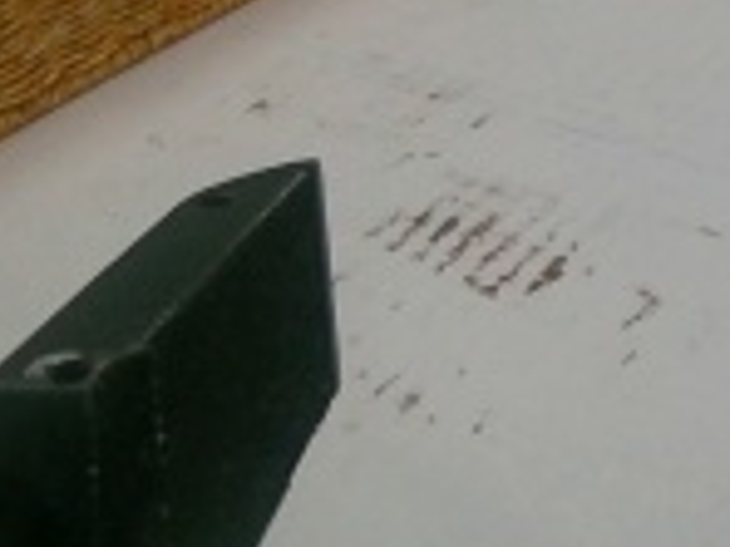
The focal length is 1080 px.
Can you tell me which is farther away, pixel 184,480 or pixel 416,342?
Pixel 416,342 lies farther out.
Checking: how far is pixel 32,32 from my camera right now?
It's roughly 46.7 centimeters from the lens.
What's the straight distance from pixel 91,234 over to pixel 22,514?
34.1 centimeters
What's the distance from my viewpoint to pixel 22,514?
Approximately 7.3 centimeters.
Quick sanity check: pixel 436,234 more than 70 centimeters out from the camera?
no
Compare pixel 155,519 with pixel 91,234: which one is closer to the camera?
Pixel 155,519 is nearer the lens.
How much is the distance from pixel 184,480 to pixel 416,342?
The distance is about 22.5 centimeters.
